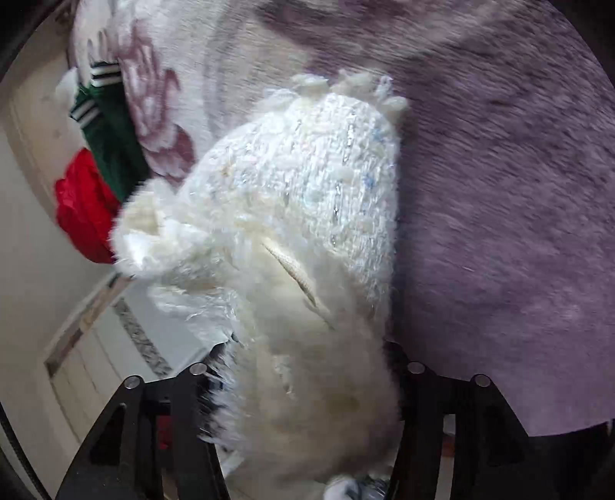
How far are point (329, 400) and point (221, 369) from each other? I need it in cm.

4.0cm

how far is point (125, 300) from point (437, 390) in real life
I need it in cm.

218.7cm

If I drew a straight line from point (282, 415) to point (144, 319), how long would it be? I need it in cm.

195.3cm

Pick the nearer of point (437, 390) and point (144, 319).

point (437, 390)

